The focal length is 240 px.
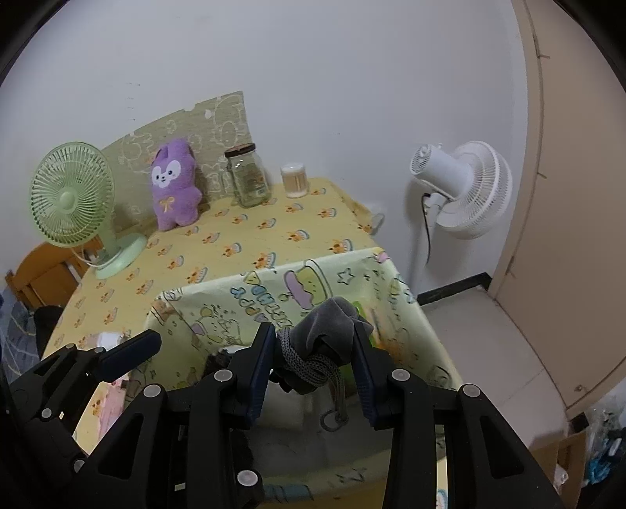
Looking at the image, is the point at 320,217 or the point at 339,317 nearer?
the point at 339,317

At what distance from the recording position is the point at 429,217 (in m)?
0.593

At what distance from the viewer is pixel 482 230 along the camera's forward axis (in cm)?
47.9

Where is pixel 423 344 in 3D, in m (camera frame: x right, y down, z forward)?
(0.063, 0.043, 0.121)

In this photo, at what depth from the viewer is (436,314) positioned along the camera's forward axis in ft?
3.493

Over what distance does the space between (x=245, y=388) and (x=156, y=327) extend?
0.425 ft

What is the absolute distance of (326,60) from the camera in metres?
0.436

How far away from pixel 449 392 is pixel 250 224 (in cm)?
44.5

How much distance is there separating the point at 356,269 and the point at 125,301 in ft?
1.313

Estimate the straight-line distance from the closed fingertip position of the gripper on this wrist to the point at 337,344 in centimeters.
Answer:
2.6

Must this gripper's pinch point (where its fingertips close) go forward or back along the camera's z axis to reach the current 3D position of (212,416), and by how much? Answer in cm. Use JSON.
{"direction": "back", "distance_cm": 7.2}

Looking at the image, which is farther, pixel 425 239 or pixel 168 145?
pixel 425 239

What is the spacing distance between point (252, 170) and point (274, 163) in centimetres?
12.7

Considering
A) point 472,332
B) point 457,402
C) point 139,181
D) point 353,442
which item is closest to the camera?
point 457,402

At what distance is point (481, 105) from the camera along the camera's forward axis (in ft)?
1.724

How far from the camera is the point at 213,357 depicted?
218mm

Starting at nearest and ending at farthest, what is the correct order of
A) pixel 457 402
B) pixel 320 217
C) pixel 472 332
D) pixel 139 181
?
pixel 457 402, pixel 320 217, pixel 139 181, pixel 472 332

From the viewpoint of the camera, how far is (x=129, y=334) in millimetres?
273

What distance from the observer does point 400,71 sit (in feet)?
1.525

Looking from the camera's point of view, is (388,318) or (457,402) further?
(388,318)

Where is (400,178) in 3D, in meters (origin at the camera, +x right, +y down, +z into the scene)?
(0.276, -0.277, 0.672)

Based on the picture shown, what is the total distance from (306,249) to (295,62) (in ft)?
1.580

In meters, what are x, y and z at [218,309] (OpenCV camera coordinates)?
(-0.078, 0.034, 0.189)

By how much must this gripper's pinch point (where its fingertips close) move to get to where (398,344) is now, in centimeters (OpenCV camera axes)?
(5.8, 1.5, 2.1)

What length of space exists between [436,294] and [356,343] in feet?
3.798

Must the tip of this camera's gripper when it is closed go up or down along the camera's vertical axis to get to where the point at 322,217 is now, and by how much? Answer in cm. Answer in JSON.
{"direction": "up", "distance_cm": 13.1}

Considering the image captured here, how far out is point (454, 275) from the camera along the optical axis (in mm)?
1013
